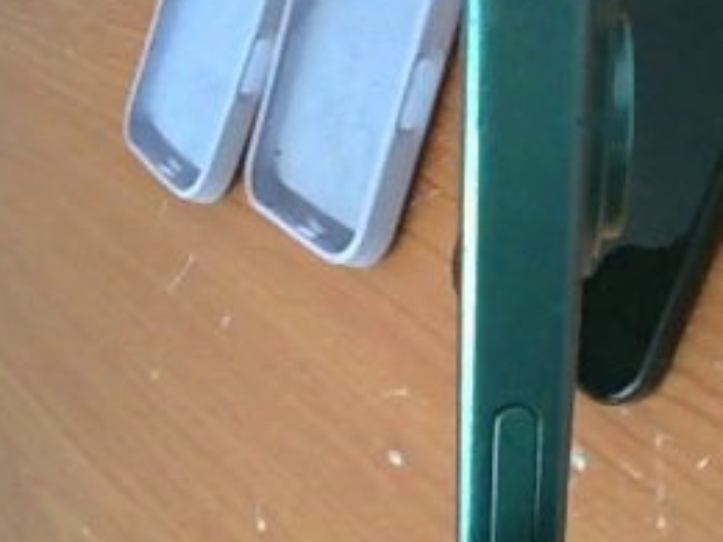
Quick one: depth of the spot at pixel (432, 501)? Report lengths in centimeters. ~29cm
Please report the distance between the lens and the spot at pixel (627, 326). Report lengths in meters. ~0.23m
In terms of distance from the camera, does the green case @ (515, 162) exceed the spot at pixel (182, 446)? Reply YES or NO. NO
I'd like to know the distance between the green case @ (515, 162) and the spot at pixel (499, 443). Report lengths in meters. ~0.02m
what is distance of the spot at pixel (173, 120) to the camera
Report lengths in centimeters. ~42cm
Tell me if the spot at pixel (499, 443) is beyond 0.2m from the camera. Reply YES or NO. NO
